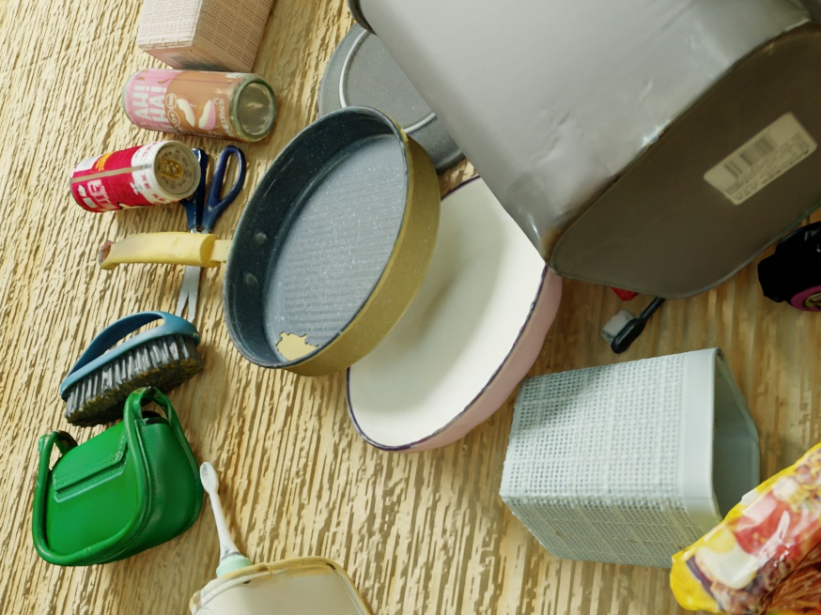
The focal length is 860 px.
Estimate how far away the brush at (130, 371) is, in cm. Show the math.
Opposite edges: (61, 398), (194, 326)
Real size parallel to the image plane ≈ 12.6 cm
Apparent size = √((194 − 61)² + (398 − 326)²) = 151 px
Distance from the camera = focal length × real size ÷ apparent size = 860 × 12.6 ÷ 151 = 71.8 cm
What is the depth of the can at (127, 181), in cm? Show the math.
Opposite edges: (70, 184), (199, 168)
Real size parallel to the image plane ≈ 11.7 cm
Apparent size = √((199 − 70)² + (184 − 168)²) = 130 px
Distance from the camera = focal length × real size ÷ apparent size = 860 × 11.7 ÷ 130 = 77.4 cm
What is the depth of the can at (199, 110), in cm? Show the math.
Opposite edges: (122, 96), (276, 110)
Real size parallel to the image plane ≈ 13.6 cm
Apparent size = √((276 − 122)² + (110 − 96)²) = 155 px
Distance from the camera = focal length × real size ÷ apparent size = 860 × 13.6 ÷ 155 = 75.5 cm
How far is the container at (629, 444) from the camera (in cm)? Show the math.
Opposite edges: (504, 457), (759, 457)
Real size parallel to the image plane ≈ 13.4 cm
Apparent size = 759 − 504 = 255 px
Distance from the camera = focal length × real size ÷ apparent size = 860 × 13.4 ÷ 255 = 45.2 cm
